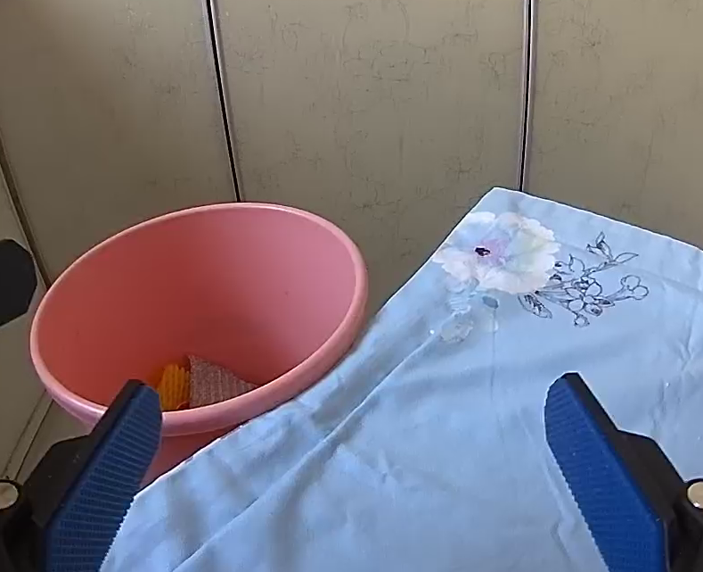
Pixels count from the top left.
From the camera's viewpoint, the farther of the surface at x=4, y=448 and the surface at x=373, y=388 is the surface at x=4, y=448.
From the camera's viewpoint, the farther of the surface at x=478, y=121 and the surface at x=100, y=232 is the surface at x=100, y=232.
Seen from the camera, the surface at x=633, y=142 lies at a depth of 26.9 inches.
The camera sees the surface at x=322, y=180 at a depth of 28.9 inches.
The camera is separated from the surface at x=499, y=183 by 28.8 inches.
